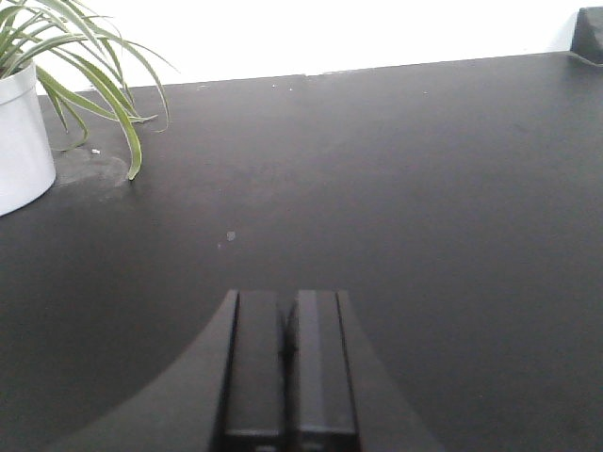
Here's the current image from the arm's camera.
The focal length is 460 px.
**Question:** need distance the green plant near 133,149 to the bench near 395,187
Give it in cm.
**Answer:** approximately 30.2 centimeters

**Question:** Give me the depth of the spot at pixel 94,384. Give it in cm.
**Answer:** approximately 28.0 centimeters

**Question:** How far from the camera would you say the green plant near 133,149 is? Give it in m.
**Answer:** approximately 0.541 meters

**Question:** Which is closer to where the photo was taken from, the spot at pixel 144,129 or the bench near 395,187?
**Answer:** the bench near 395,187

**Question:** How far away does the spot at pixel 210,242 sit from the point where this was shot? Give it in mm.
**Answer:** approximately 403 millimeters

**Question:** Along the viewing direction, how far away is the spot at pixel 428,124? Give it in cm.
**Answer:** approximately 57.4 centimeters

